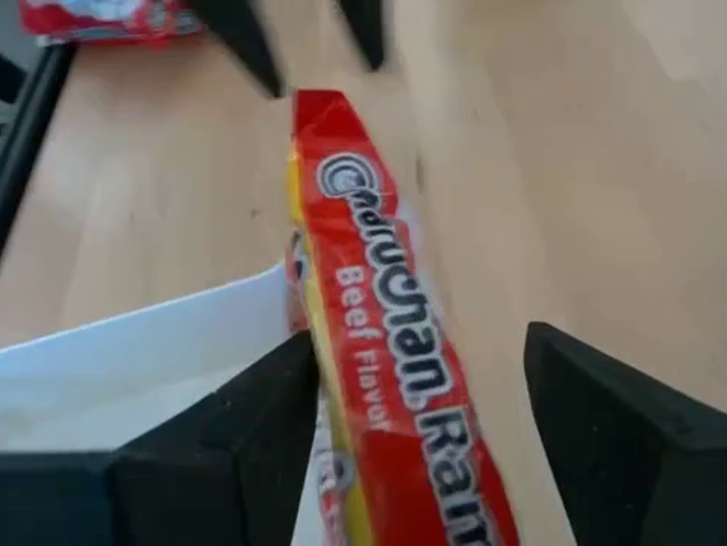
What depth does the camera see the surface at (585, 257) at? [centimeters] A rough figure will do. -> Looks like 22 centimeters.
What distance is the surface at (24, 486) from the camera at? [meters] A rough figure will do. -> Roughly 0.03 meters.
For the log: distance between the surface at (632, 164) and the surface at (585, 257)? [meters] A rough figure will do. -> Roughly 0.06 meters in a straight line.
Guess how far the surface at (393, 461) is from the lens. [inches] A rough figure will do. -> Around 3 inches.
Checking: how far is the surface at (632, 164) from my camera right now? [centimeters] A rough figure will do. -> 24 centimeters, roughly.
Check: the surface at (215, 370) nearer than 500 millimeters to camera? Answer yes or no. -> Yes
